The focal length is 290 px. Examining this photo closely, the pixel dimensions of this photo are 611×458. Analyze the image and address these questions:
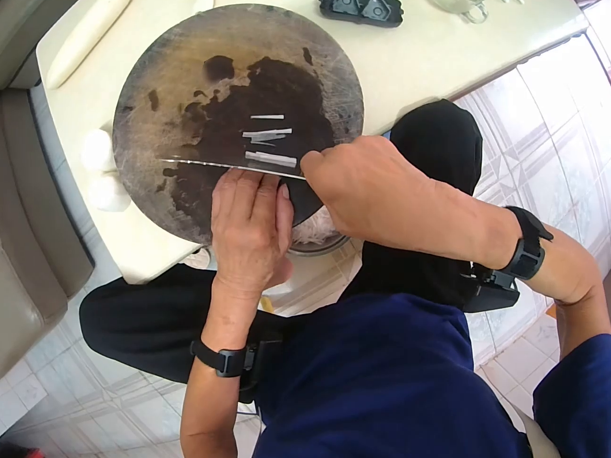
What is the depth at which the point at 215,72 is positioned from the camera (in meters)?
0.299

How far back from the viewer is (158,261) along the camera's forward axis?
0.366 m

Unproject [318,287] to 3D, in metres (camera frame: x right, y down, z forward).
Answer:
(0.041, 0.171, 0.848)

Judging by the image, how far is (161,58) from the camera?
0.962ft

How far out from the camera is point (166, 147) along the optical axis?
30.7 cm

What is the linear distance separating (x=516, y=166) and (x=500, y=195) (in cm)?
13.2

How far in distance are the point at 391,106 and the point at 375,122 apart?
0.106 ft

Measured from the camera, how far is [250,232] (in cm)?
26.1

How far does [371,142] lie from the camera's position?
8.20 inches

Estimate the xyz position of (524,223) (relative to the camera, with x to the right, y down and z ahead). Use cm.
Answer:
(17.8, -0.7, 18.6)

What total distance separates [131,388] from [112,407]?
259 mm

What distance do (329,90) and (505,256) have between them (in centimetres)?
24.5

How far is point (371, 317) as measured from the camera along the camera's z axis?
361mm

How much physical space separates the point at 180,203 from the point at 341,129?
0.201m

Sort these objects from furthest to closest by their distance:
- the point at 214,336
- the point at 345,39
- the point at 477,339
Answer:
1. the point at 477,339
2. the point at 345,39
3. the point at 214,336

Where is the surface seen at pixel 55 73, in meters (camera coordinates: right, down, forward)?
(-0.413, -0.274, 0.297)

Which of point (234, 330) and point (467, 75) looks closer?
point (234, 330)

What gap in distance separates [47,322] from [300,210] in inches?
29.18

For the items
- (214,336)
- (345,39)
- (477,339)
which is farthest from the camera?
(477,339)

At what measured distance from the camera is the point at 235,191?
0.269m

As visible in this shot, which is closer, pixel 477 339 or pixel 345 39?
pixel 345 39

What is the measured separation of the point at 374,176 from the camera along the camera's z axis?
195mm

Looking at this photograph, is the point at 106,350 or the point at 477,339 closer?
the point at 106,350
